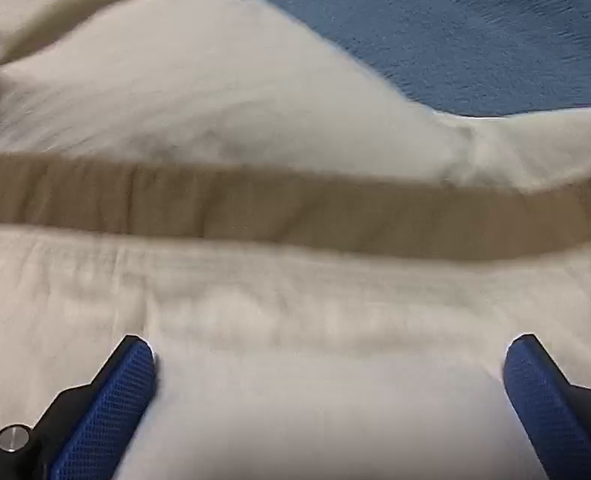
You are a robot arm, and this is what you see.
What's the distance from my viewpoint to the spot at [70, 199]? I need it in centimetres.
14.5cm or so.
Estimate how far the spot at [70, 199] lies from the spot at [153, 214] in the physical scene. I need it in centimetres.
3.3cm
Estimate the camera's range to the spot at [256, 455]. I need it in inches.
4.0in, roughly.
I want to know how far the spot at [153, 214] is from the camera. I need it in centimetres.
The spot at [153, 214] sits about 14.3cm away.
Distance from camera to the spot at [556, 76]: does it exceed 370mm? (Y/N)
N
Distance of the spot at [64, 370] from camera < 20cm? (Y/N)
Y
